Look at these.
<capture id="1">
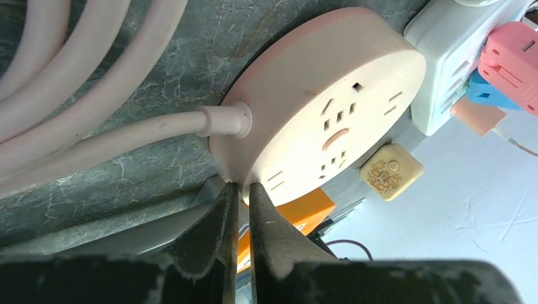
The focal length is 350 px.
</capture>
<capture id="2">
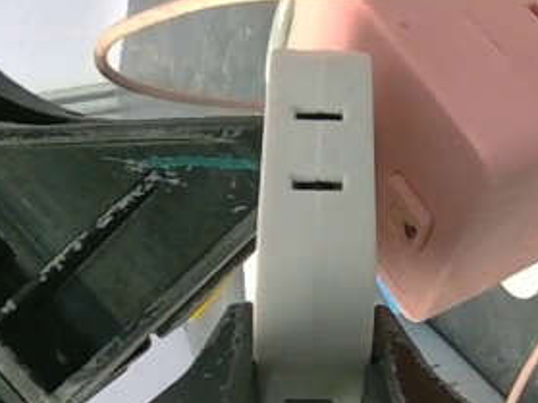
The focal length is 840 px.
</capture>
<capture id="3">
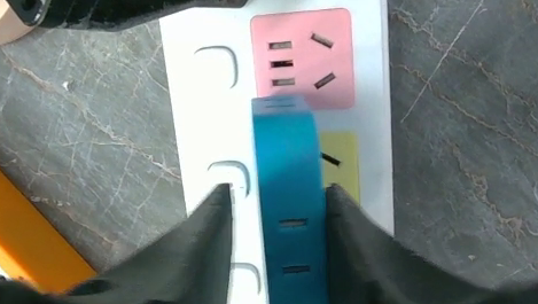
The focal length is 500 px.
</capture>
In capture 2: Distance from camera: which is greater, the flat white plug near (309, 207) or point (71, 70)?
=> point (71, 70)
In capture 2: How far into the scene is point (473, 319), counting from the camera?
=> 31.7 centimetres
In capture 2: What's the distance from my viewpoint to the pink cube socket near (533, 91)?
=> 13.6 centimetres
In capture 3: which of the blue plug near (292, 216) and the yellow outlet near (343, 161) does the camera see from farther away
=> the yellow outlet
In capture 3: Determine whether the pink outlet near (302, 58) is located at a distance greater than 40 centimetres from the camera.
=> no
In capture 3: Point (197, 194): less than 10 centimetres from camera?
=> no
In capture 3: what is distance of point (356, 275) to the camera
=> 8.2 centimetres
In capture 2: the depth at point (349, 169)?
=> 12.1 centimetres
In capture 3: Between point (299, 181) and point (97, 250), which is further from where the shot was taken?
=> point (97, 250)
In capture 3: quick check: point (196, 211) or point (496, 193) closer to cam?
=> point (196, 211)
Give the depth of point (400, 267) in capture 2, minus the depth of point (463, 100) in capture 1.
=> -21.8 centimetres
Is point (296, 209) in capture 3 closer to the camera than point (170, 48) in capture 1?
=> no
